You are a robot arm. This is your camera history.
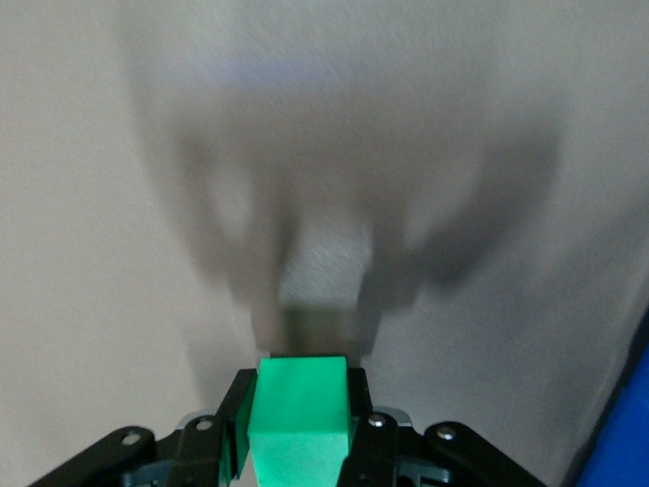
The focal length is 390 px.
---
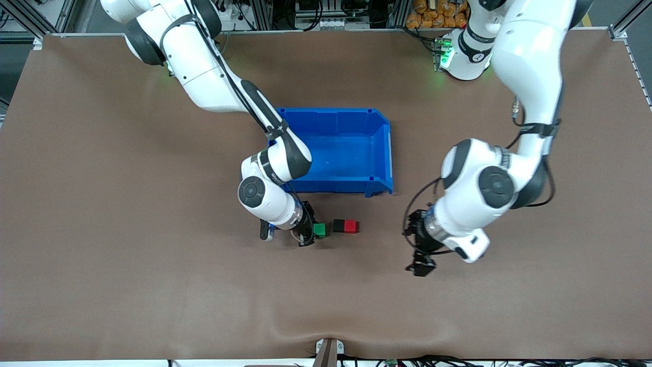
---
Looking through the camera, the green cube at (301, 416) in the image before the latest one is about 13.6 centimeters away.
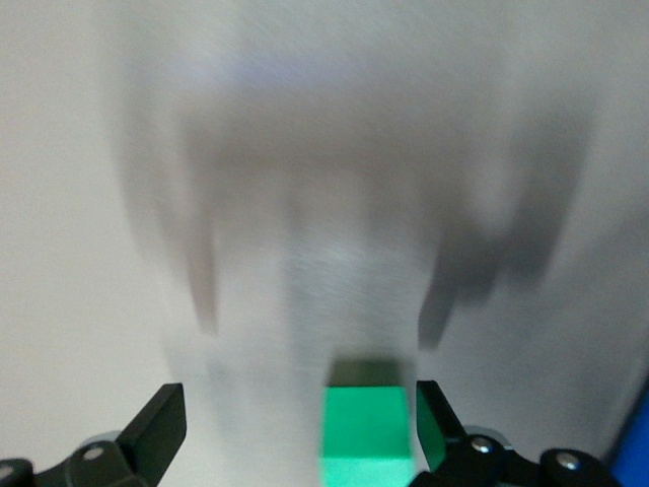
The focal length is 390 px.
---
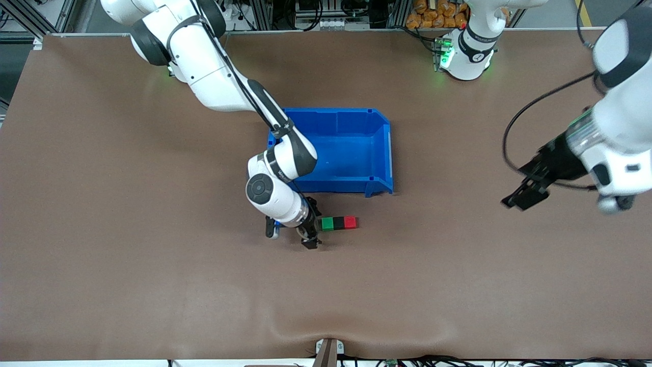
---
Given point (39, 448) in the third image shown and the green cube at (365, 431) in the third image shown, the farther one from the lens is point (39, 448) in the third image shown.
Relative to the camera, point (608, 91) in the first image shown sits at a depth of 12.1 centimeters.
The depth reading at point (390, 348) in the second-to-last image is 16.8 centimeters.
